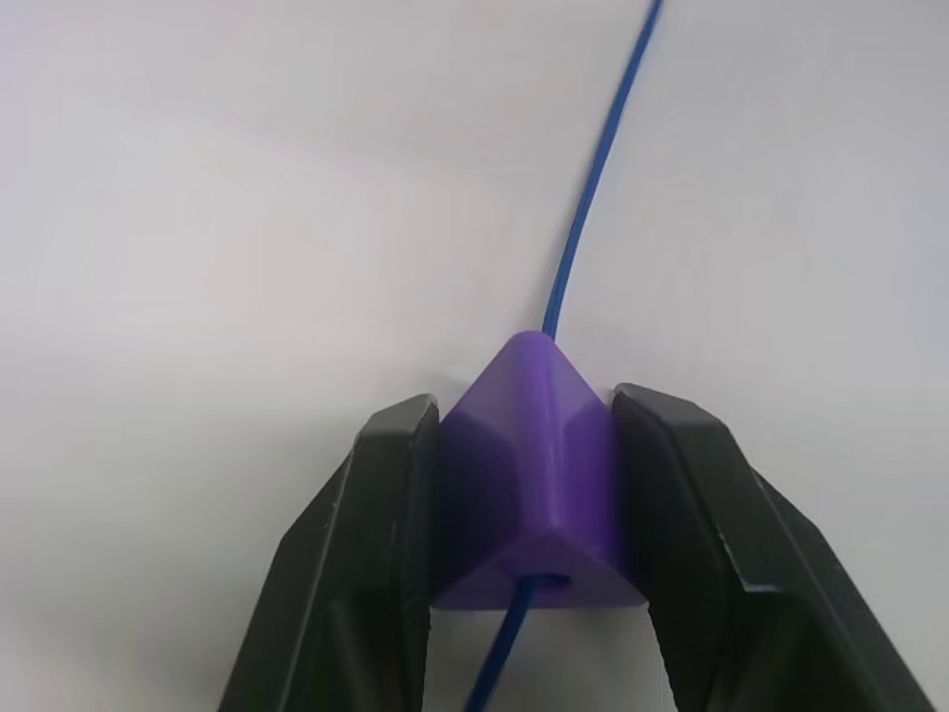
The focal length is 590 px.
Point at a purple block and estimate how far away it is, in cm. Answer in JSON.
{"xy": [533, 481], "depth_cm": 7.0}
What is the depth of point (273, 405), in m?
0.112
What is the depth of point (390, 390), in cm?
11.1
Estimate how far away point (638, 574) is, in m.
0.077
